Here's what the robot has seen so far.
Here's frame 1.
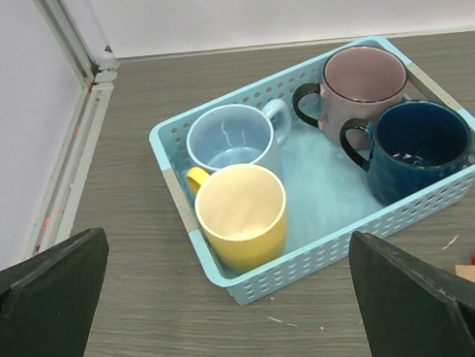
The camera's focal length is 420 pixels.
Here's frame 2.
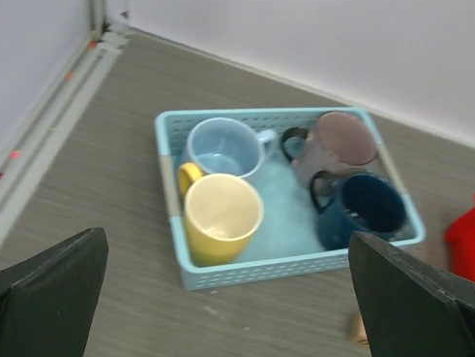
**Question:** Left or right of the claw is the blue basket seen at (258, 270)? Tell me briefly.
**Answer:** Right, as far as I can tell.

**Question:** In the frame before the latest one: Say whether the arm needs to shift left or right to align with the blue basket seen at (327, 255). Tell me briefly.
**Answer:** Right.

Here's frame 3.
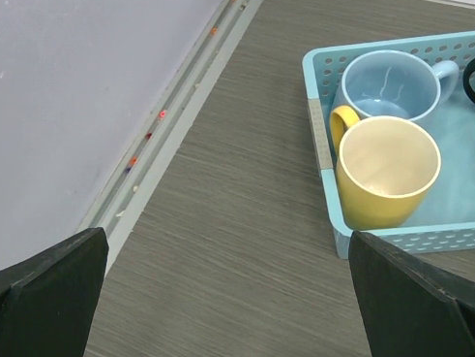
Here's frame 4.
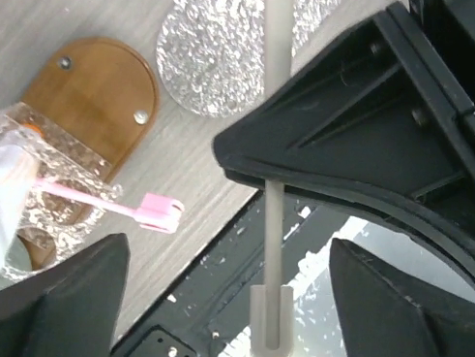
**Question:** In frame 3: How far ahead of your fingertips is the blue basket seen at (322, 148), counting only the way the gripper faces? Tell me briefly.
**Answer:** 18.4 cm along the approach axis.

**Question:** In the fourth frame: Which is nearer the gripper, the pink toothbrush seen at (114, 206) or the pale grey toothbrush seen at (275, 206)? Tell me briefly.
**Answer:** The pale grey toothbrush is nearest.

